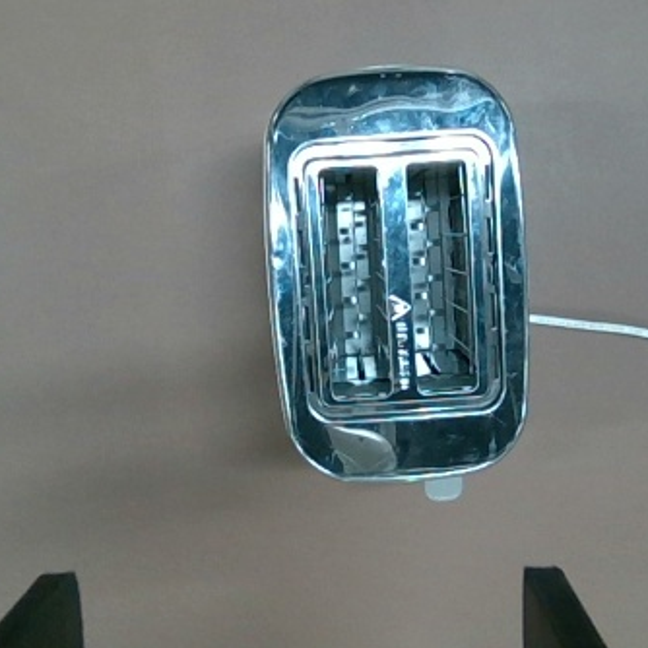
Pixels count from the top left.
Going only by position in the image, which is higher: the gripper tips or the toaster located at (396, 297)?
the toaster located at (396, 297)
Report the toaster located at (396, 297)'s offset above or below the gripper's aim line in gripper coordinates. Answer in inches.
up by 1.3 inches
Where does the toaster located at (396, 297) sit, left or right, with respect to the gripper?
right
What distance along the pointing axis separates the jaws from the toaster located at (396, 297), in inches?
about 11.5 inches
